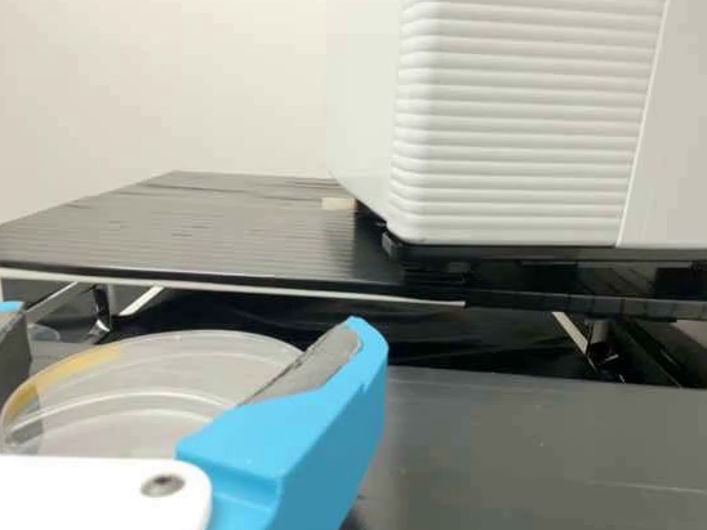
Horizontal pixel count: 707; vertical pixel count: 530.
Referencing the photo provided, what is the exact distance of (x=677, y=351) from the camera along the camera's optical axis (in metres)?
0.540

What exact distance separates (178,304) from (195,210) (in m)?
0.189

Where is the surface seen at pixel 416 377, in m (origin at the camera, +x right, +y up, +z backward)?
(0.028, -0.050, -0.258)

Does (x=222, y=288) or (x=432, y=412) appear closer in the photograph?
(x=432, y=412)

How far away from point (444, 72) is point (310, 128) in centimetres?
75.6

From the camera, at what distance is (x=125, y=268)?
0.422 m

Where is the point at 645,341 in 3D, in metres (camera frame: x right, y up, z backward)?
(0.295, -0.077, -0.593)

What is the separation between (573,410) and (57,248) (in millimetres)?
403

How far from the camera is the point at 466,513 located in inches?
6.89

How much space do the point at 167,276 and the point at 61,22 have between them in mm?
813

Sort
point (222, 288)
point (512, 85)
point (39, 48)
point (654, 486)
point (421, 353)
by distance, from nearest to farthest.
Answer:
point (654, 486), point (512, 85), point (222, 288), point (421, 353), point (39, 48)

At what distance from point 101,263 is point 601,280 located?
365 mm

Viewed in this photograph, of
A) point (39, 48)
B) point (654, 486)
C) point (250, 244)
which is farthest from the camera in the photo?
point (39, 48)

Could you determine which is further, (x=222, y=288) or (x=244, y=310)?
(x=244, y=310)

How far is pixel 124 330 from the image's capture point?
717 mm

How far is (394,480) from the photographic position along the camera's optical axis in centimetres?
18.8

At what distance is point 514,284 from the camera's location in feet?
1.344

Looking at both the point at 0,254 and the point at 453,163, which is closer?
the point at 453,163

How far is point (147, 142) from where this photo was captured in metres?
1.060

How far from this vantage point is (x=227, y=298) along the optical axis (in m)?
0.822

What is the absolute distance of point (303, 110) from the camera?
1030 millimetres

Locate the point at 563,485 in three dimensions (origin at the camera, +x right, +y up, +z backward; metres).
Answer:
(0.069, -0.072, -0.191)
